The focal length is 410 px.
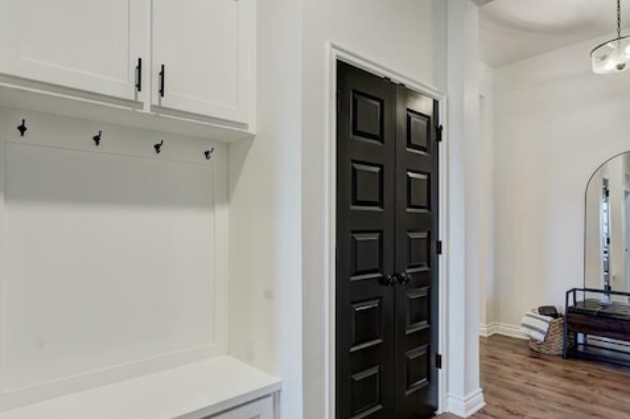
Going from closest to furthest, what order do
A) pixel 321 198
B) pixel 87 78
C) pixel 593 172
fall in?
pixel 87 78
pixel 321 198
pixel 593 172

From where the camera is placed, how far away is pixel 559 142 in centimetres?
405

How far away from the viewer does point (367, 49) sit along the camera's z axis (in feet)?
7.17

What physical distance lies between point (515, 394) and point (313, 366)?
6.12ft

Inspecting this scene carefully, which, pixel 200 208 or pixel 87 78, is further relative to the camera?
pixel 200 208

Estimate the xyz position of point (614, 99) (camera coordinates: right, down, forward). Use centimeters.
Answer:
(281, -102, 368)

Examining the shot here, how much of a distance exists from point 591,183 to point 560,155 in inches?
16.2

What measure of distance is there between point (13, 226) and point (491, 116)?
4445 mm

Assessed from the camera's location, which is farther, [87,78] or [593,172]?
[593,172]

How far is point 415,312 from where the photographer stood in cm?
244

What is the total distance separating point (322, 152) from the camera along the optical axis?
195 cm

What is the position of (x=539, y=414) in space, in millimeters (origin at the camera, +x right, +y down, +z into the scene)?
(1469, 1337, 2539)

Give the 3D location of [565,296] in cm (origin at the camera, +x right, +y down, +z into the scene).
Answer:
(243, 84, 377)

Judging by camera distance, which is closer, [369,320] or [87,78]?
[87,78]

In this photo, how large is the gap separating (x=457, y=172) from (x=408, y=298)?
88 centimetres

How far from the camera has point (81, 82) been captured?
1.62m

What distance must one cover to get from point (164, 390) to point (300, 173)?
45.0 inches

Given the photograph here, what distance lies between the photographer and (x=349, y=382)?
6.72 feet

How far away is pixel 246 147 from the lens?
2.21 m

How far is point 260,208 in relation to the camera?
209 centimetres

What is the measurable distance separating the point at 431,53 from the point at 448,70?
19cm

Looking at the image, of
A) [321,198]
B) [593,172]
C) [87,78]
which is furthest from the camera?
[593,172]

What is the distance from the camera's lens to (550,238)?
4.08m
